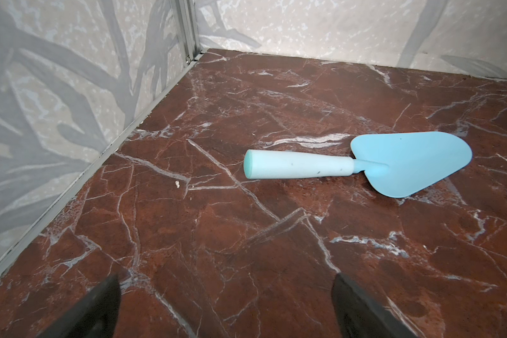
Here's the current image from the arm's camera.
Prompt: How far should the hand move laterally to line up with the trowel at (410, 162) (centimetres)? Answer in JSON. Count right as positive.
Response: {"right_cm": 17.4}

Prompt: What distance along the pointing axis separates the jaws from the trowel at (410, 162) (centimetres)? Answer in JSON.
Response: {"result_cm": 11.6}

